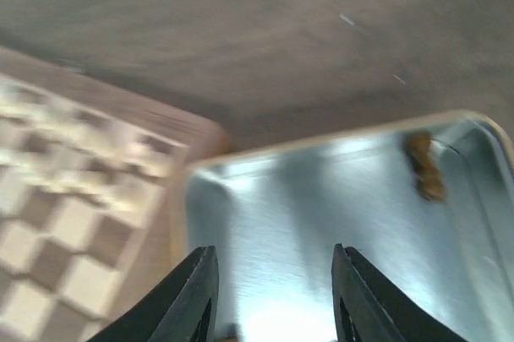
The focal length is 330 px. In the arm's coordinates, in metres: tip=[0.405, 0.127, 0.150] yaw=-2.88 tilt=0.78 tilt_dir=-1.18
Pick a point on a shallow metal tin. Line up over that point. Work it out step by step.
Shallow metal tin: at (275, 207)
Going straight down, the gripper lands at: (300, 265)
Offset right in the image ≈ -0.017 m
Offset up in the image ≈ 0.039 m
Image right, in the arm's axes = (cos(yaw), sin(yaw)) = (cos(-2.88), sin(-2.88)) = (-0.966, -0.259)
Image up, in the arm's axes = (-sin(yaw), cos(yaw)) = (0.259, -0.966)
Move = offset right × image right + offset up × image up = -0.017 × (-0.966, -0.259) + 0.039 × (0.259, -0.966) = (0.027, -0.033) m
Goal = tip + move = (0.405, 0.127) + (0.027, -0.033) = (0.432, 0.094) m
Distance to move = √(0.027² + (-0.033)²) = 0.043 m
Lined up before moving (within 0.02 m)? 0.043 ≥ 0.02, so no
